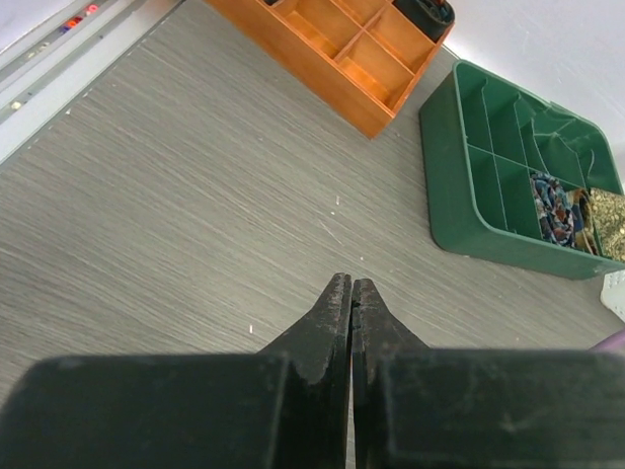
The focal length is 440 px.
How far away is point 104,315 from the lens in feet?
1.100

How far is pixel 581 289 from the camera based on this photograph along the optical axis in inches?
23.13

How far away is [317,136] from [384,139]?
9.3 centimetres

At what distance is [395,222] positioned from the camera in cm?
48.6

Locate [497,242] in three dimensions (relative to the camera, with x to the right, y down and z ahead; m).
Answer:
(0.202, 0.009, 0.457)

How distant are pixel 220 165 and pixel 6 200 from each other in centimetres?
16.4

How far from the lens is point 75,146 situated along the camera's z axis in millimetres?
374

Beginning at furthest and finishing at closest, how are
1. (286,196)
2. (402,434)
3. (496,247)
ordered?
(496,247)
(286,196)
(402,434)

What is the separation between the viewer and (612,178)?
0.588 m

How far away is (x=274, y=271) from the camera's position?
40.4 centimetres

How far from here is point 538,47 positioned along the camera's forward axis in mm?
632

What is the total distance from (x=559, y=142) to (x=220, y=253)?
53.1 centimetres

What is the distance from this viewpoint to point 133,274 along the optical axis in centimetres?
35.4

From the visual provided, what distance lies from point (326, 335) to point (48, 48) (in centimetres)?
43.8

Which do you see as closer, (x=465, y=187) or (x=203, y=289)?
(x=203, y=289)

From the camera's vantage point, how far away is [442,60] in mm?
649

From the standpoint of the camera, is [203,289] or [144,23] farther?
[144,23]

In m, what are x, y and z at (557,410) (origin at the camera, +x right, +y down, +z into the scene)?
(0.018, 0.013, 0.030)

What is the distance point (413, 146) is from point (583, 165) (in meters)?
0.294

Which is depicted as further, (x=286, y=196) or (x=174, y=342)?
(x=286, y=196)

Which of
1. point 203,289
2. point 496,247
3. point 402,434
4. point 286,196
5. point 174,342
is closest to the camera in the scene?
point 402,434

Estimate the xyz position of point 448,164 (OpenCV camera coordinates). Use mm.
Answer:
(155, -80, 486)

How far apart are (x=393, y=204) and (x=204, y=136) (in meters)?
0.215
